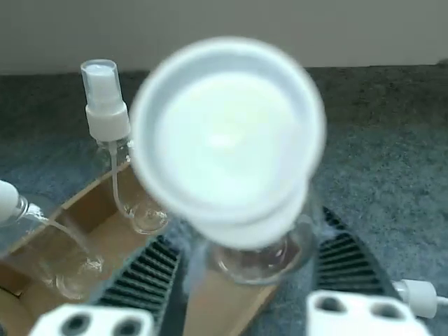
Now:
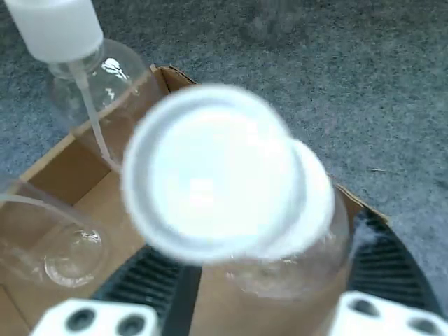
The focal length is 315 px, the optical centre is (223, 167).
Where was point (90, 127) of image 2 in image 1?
[111, 176]
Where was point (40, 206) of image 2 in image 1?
[65, 233]
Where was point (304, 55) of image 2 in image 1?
hidden
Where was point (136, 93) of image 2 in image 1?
hidden
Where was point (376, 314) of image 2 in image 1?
on the gripper
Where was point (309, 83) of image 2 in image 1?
hidden
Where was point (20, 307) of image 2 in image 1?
[36, 312]
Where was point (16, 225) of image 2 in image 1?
[47, 245]
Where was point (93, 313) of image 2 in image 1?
on the gripper
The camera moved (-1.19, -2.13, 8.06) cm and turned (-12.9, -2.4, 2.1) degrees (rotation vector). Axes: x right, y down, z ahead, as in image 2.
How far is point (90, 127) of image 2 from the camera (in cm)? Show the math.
Match in image 1: (111, 176)
Lens distortion: small
Corrected for the turn = (111, 176) rotated by (12.9, 2.4, -2.1) degrees = (123, 109)
Disparity in x = 123 − 90 = 33 px
Pixels from centre = 123 − 223 = -100 px
Depth = (focal length × move right − pixels from centre × move ahead) ÷ disparity = (315 × (-1.19) − (-100) × 8.06) ÷ 33 = (-374.85 − (-806)) ÷ 33 = 431.15 ÷ 33 = 13.1 cm
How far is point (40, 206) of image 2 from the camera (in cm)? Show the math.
Match in image 1: (65, 233)
Lens distortion: small
Corrected for the turn = (65, 233) rotated by (12.9, 2.4, -2.1) degrees = (86, 166)
Disparity in x = 86 − 40 = 46 px
Pixels from centre = 86 − 223 = -137 px
Depth = (focal length × move right − pixels from centre × move ahead) ÷ disparity = (315 × (-1.19) − (-137) × 8.06) ÷ 46 = (-374.85 − (-1104.22)) ÷ 46 = 729.37 ÷ 46 = 15.9 cm
